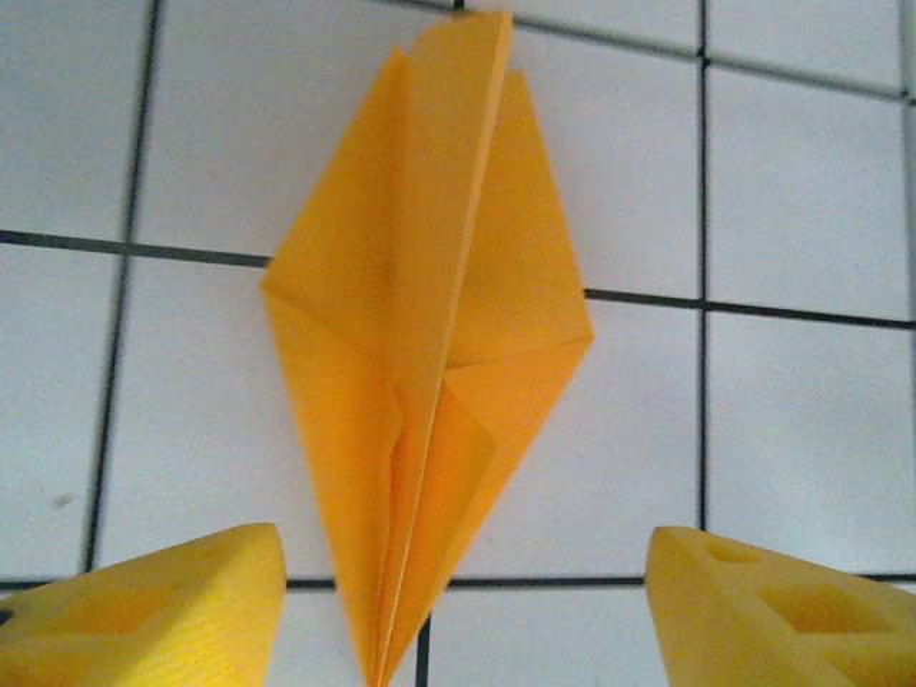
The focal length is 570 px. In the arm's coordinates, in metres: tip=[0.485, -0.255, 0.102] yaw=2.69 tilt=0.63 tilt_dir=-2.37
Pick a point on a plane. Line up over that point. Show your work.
Plane: pixel (415, 329)
Where the gripper would land: (402, 496)
Error right in the image ≈ 0.003 m
Error up in the image ≈ 0.048 m
Image right, in the arm's axes = (cos(yaw), sin(yaw)) = (cos(2.69), sin(2.69)) = (-0.900, 0.436)
Image up, in the arm's axes = (-sin(yaw), cos(yaw)) = (-0.436, -0.900)
Move = error right × image right + error up × image up = 0.003 × (-0.900, 0.436) + 0.048 × (-0.436, -0.900) = (-0.024, -0.042) m
New position = tip + move = (0.485, -0.255) + (-0.024, -0.042) = (0.461, -0.297) m
Distance to move = √((-0.024)² + (-0.042)²) = 0.048 m
Lined up already (within 0.02 m)? 0.048 ≥ 0.02, so no
